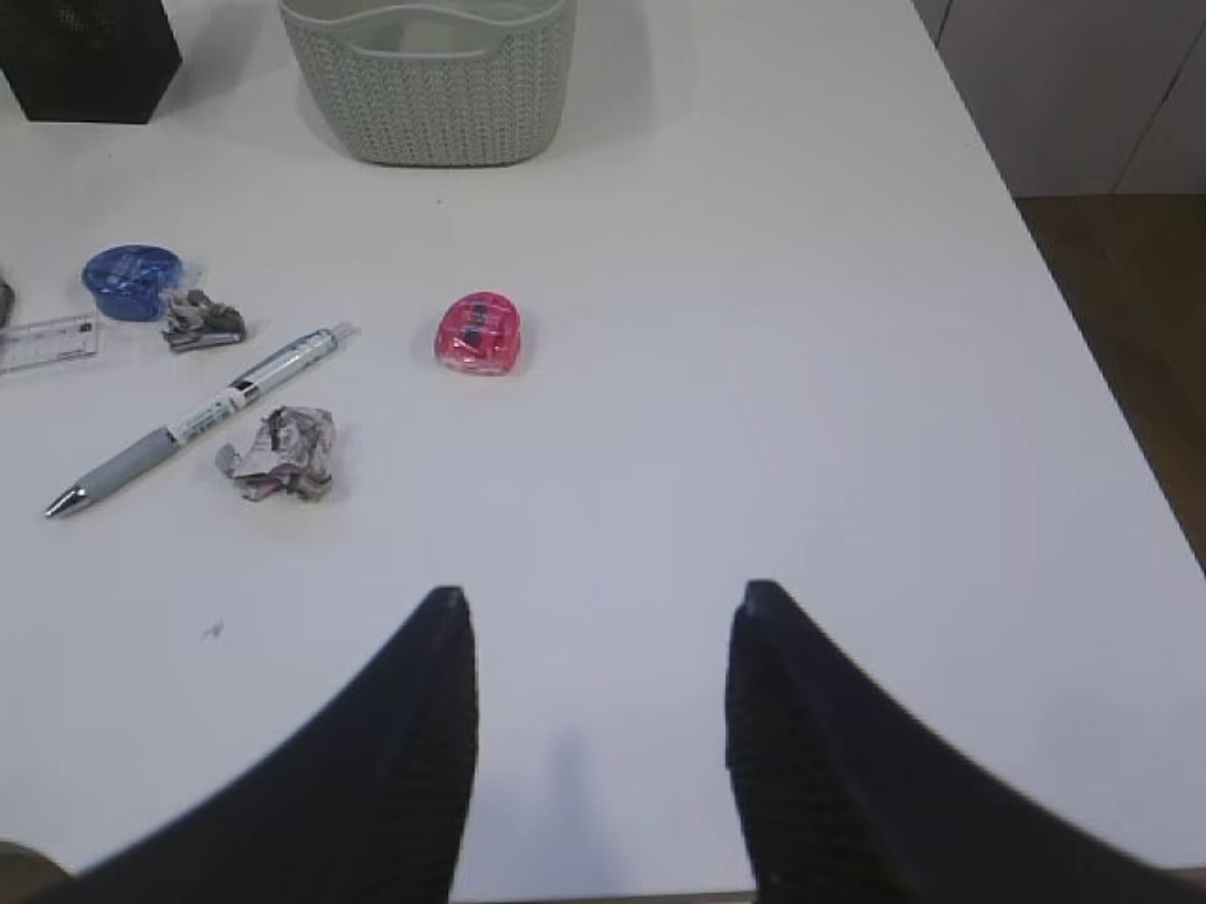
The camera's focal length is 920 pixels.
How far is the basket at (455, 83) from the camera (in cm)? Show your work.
Real size ≈ 13.5 cm
Edges: (308, 83), (566, 83)
Size in the image = 566 - 308 = 258 px
Depth = focal length × real size / size in the image = 920 × 13.5 / 258 = 48.1 cm
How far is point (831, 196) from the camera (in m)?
0.52
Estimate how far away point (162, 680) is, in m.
0.34
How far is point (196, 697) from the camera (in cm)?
33.5
